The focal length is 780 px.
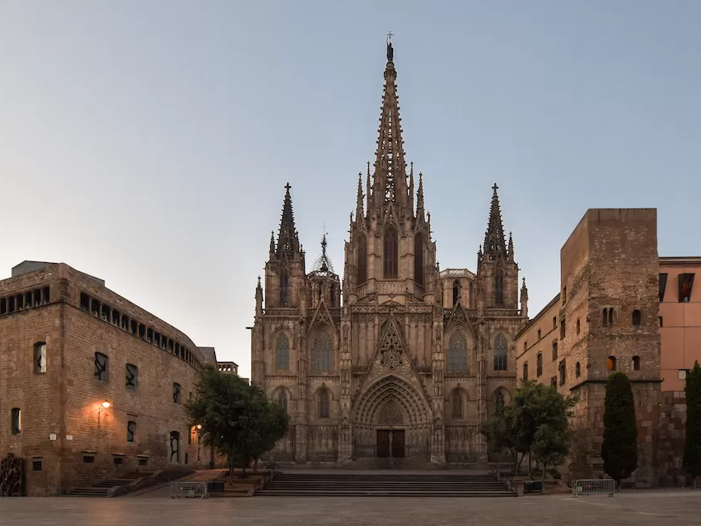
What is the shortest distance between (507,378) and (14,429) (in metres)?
39.0

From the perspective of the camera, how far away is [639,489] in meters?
35.8

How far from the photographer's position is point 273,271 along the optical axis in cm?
6674

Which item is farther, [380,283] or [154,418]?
[380,283]

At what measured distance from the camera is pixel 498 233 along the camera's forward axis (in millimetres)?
70044

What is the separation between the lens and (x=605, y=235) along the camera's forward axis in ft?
125

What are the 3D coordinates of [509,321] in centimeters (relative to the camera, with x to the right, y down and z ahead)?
(1304, 483, 6411)

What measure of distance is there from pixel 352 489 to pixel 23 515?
688 inches

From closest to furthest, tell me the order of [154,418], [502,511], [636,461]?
[502,511]
[636,461]
[154,418]

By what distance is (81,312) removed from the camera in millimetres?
35608

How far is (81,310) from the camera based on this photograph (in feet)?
117

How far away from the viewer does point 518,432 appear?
1454 inches

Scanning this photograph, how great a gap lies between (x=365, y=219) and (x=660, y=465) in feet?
118

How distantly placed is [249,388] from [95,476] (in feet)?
25.8

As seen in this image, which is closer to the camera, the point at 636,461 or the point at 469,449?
the point at 636,461

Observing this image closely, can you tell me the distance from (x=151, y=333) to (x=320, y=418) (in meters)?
20.9

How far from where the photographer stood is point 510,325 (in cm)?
6398

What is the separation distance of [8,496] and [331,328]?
106ft

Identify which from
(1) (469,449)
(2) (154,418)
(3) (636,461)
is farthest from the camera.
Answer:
(1) (469,449)

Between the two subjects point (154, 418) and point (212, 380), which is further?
point (154, 418)

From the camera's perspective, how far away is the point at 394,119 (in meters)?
72.3

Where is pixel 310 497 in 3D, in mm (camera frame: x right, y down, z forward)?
(-1755, 10206, 34184)

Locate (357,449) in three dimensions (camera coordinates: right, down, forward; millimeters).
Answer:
(518, 14556, 61179)
